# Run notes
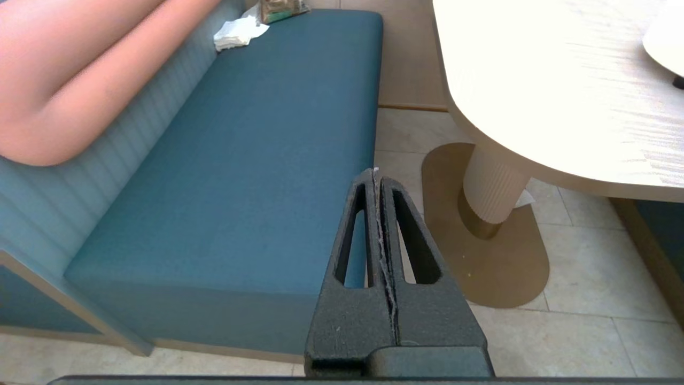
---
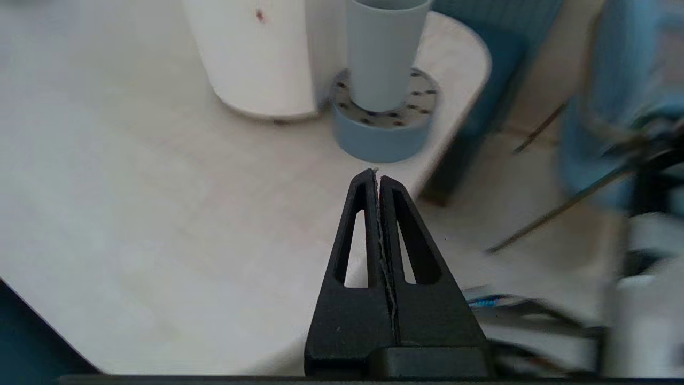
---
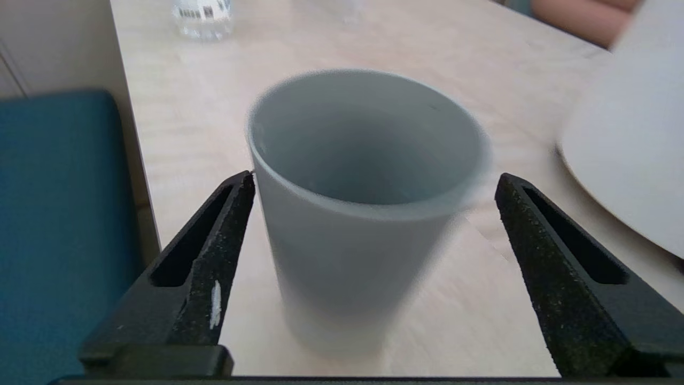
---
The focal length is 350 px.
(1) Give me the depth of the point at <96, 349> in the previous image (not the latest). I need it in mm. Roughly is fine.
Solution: Around 267 millimetres.
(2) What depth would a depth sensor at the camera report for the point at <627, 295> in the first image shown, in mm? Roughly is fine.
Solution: About 1023 millimetres.
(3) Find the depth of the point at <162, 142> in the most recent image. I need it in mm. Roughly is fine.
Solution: It's about 266 millimetres away.
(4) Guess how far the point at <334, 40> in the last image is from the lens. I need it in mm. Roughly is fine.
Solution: About 460 millimetres from the camera.
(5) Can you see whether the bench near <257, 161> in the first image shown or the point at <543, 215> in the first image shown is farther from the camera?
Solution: That's the point at <543, 215> in the first image shown.
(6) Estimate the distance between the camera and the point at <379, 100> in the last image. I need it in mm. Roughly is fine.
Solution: That's 119 millimetres.
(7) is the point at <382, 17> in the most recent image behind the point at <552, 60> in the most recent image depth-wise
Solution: Yes
